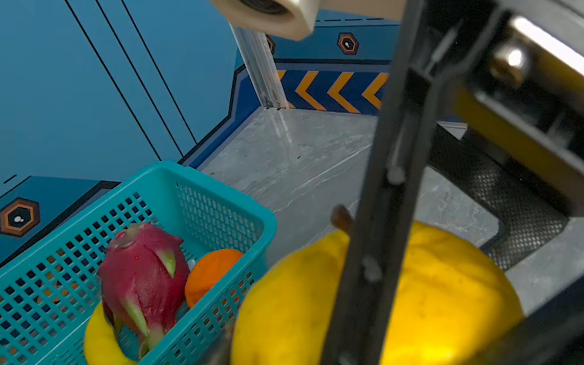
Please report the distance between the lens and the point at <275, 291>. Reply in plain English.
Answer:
The point at <275, 291> sits 9.6 centimeters from the camera.
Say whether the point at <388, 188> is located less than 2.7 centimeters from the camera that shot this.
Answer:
no
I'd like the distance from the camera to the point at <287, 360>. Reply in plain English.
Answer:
Looking through the camera, the point at <287, 360> is about 8.4 centimeters away.
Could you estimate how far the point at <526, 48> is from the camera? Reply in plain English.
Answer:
In camera coordinates, the point at <526, 48> has a depth of 5.3 centimeters.
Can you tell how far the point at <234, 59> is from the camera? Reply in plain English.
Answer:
In camera coordinates, the point at <234, 59> has a depth of 84.0 centimeters.
